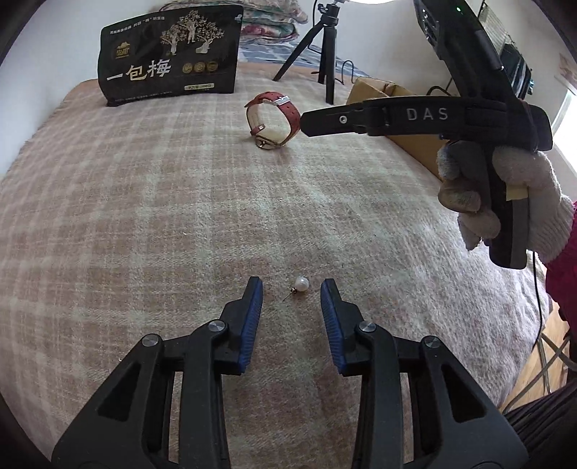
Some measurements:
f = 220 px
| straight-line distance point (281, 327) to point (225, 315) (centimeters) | 4.8 |
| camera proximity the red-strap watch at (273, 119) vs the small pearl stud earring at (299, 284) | small pearl stud earring |
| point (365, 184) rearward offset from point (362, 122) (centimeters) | 9.2 |
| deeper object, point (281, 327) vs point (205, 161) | point (205, 161) |
